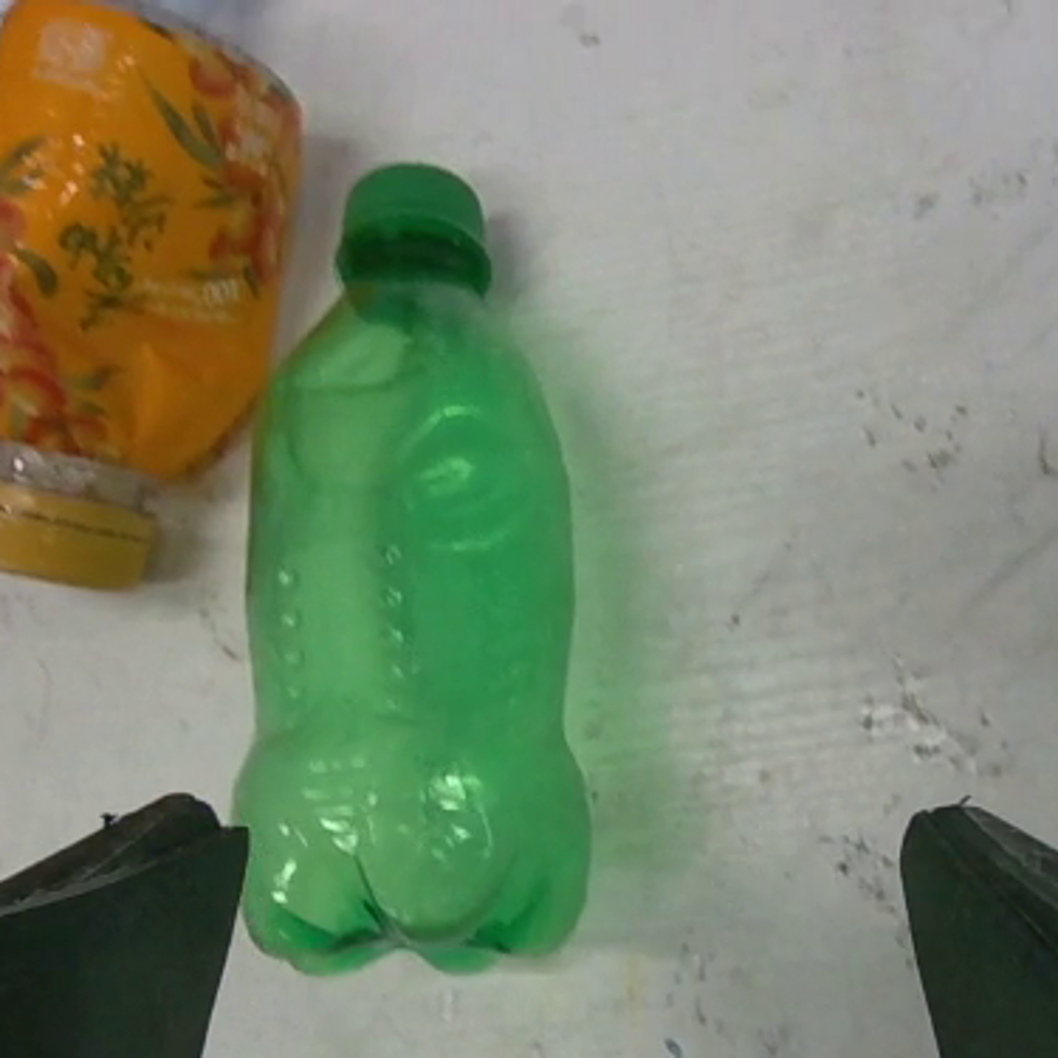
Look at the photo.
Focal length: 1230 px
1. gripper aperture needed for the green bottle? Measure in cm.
About 5.7 cm
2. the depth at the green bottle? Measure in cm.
About 18.8 cm
